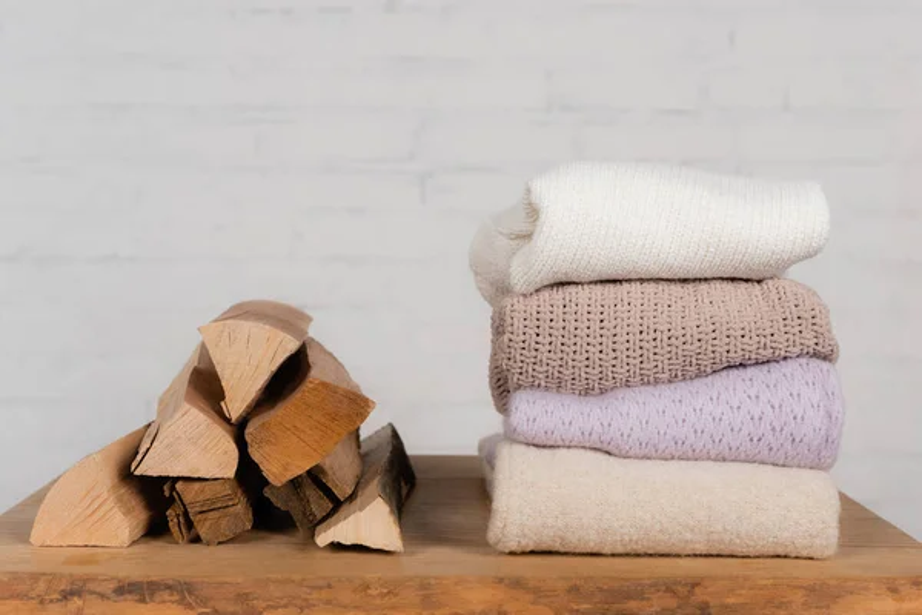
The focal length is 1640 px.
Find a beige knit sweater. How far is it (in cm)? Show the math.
Location: (656, 506)
Edge pixels: (494, 494), (838, 515)
Size in pixels = √((838 − 494)² + (515 − 494)²) = 345 px
Real size ≈ 31.1 cm
Depth = focal length × real size ÷ size in pixels = 1640 × 31.1 ÷ 345 = 147.8 cm
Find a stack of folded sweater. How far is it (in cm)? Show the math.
Location: (661, 366)
Edge pixels: (612, 166), (704, 551)
Size in pixels = √((704 − 612)² + (551 − 166)²) = 396 px
Real size ≈ 36.8 cm
Depth = focal length × real size ÷ size in pixels = 1640 × 36.8 ÷ 396 = 152.4 cm
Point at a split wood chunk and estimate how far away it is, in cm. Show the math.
Location: (306, 418)
Edge pixels: (262, 469), (346, 372)
Size in pixels = √((346 − 262)² + (469 − 372)²) = 128 px
Real size ≈ 11.7 cm
Depth = focal length × real size ÷ size in pixels = 1640 × 11.7 ÷ 128 = 149.9 cm
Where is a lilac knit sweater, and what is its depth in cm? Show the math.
Location: (696, 417)
Edge pixels: (506, 423), (841, 411)
Size in pixels = √((841 − 506)² + (423 − 411)²) = 335 px
Real size ≈ 30.8 cm
Depth = focal length × real size ÷ size in pixels = 1640 × 30.8 ÷ 335 = 150.8 cm
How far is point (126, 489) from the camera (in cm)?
154.1
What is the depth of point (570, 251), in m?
1.522
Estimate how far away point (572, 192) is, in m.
1.533
